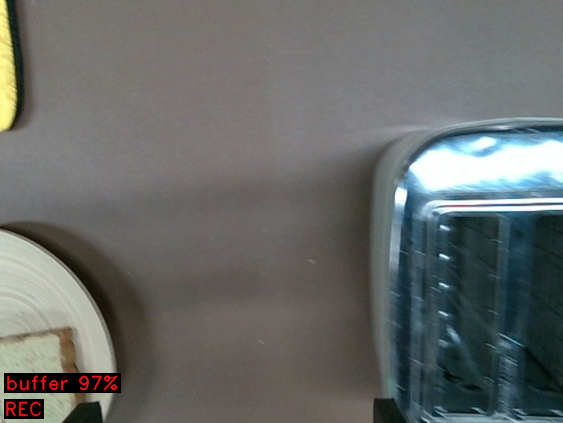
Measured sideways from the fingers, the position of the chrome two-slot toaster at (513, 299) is 16.8 centimeters to the right.
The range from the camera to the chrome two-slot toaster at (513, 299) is 29.0 centimeters.
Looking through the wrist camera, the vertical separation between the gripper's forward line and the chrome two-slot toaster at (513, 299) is 0.8 centimeters up.
